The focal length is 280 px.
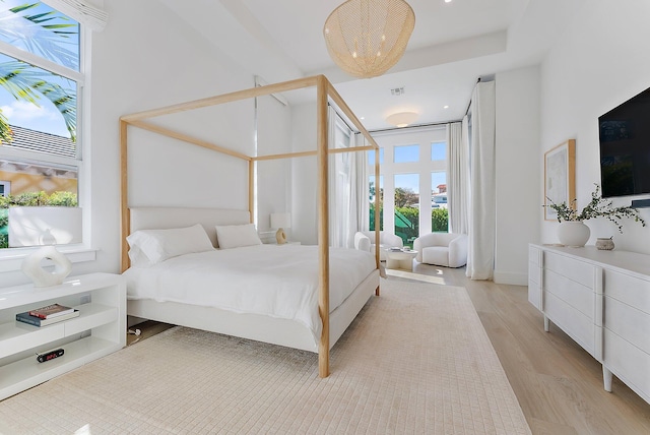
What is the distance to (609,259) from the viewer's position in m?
1.73

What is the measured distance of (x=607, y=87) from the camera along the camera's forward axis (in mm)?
2406

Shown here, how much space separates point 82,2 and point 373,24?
2.31m

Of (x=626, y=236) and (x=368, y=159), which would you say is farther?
(x=368, y=159)

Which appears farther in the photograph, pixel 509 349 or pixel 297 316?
pixel 509 349

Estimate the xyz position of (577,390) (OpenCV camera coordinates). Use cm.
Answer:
(147, 101, 163)

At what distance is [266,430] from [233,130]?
361 cm

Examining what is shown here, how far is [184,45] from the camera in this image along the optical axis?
320cm

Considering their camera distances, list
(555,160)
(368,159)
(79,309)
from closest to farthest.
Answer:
(79,309), (555,160), (368,159)

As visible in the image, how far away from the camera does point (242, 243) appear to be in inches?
139

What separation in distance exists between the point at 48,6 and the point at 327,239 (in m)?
2.85

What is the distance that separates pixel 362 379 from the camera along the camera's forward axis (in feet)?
5.69

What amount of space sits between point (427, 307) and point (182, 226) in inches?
111

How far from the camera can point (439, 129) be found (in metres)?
6.70

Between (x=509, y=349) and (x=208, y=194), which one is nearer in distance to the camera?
(x=509, y=349)

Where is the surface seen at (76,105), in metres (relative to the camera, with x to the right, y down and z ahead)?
(-2.07, -0.94, 2.33)

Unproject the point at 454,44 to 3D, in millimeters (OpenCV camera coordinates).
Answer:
(1812, -2423, 3902)

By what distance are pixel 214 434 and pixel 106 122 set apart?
2564 millimetres

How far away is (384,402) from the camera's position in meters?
1.52

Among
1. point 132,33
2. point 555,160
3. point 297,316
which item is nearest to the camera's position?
point 297,316

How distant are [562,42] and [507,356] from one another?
3665 millimetres

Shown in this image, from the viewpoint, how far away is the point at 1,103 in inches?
76.2

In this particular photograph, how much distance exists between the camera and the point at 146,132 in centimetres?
278
